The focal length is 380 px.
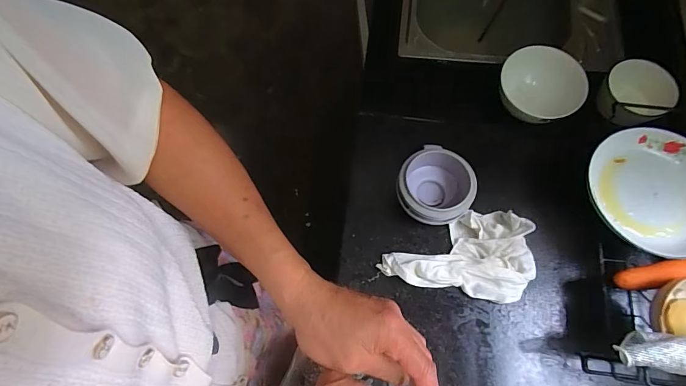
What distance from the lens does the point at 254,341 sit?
418 mm

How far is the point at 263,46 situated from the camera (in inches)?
63.07

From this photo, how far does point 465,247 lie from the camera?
22.69 inches

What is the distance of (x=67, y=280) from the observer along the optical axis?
202 millimetres

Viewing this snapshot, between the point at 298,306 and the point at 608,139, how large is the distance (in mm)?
504

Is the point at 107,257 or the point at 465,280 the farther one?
the point at 465,280

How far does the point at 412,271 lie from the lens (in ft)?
1.84

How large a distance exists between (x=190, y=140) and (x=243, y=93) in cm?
136.5

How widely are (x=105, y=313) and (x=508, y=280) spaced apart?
0.50m

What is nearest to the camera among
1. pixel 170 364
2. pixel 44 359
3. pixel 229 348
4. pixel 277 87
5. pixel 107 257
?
pixel 44 359

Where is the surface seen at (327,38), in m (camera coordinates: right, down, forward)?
(-0.062, -0.614, 1.498)

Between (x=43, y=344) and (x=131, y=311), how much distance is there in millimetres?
63

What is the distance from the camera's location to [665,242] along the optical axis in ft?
1.65

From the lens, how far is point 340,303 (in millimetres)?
299

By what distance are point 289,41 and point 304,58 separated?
0.11 meters

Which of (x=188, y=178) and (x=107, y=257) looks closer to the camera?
(x=107, y=257)

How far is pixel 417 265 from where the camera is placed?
563 mm

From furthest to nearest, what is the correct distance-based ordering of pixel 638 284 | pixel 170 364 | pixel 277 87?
pixel 277 87, pixel 638 284, pixel 170 364

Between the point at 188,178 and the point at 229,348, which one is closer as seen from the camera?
the point at 188,178

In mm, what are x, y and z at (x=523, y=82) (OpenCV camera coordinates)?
(307, -187, 639)

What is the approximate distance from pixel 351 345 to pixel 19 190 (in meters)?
0.22

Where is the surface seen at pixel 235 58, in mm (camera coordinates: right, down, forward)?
(-469, -590, 1647)

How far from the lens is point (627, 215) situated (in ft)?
1.72
